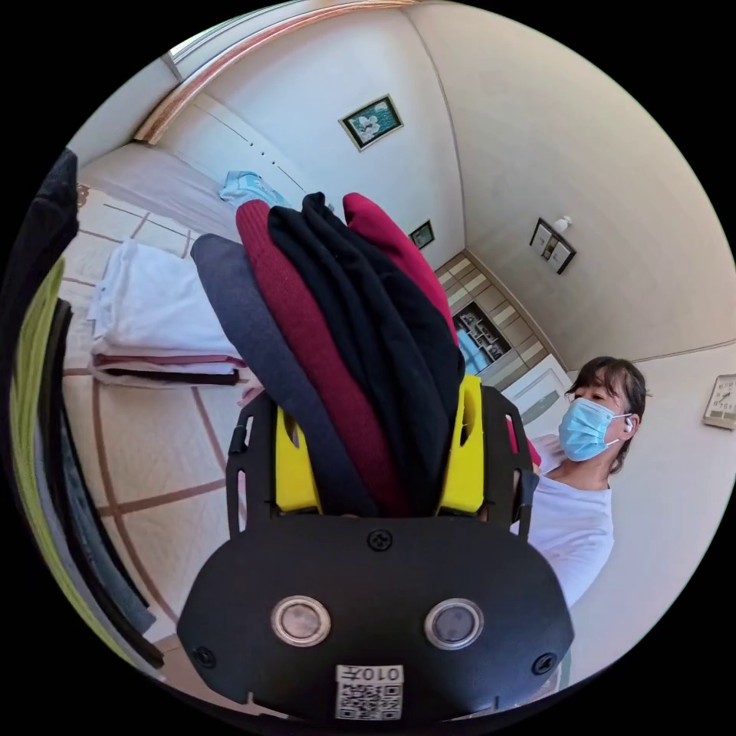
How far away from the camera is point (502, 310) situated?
390.0 cm

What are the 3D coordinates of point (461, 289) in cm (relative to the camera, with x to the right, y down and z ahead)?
(198.8, -188.5, 425.7)

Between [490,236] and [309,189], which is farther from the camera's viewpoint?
[490,236]

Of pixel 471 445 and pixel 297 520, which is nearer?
pixel 297 520

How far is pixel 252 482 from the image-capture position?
0.214 ft

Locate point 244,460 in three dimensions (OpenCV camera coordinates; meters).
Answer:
(-0.049, 0.033, 0.072)

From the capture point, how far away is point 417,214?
2673mm

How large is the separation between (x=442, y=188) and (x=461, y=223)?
111.0 centimetres

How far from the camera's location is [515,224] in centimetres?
212.4

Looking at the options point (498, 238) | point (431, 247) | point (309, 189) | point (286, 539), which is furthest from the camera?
point (431, 247)

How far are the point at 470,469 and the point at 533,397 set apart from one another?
9.798 feet

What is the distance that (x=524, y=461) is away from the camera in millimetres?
68

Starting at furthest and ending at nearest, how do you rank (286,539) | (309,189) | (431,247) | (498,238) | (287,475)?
1. (431,247)
2. (498,238)
3. (309,189)
4. (287,475)
5. (286,539)

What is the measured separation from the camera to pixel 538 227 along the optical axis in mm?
1694

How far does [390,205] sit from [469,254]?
8.618 ft

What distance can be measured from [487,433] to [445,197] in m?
3.901

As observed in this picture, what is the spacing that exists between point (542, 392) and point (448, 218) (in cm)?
316.6

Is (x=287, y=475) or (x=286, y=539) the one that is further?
(x=287, y=475)

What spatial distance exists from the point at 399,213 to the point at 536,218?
1834 millimetres

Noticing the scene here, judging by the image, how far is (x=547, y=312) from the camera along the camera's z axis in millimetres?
2918

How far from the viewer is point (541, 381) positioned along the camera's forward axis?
220.6 centimetres

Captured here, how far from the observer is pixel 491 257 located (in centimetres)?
345.3

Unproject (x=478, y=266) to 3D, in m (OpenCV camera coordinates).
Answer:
(2.364, -2.377, 3.996)
